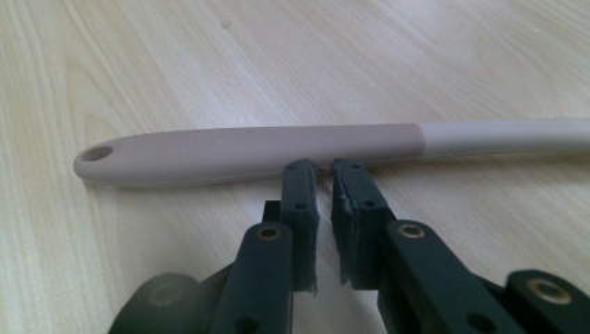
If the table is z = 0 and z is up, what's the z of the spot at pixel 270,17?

Its height is 0.0 centimetres.

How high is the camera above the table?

The camera is at 11.4 centimetres.

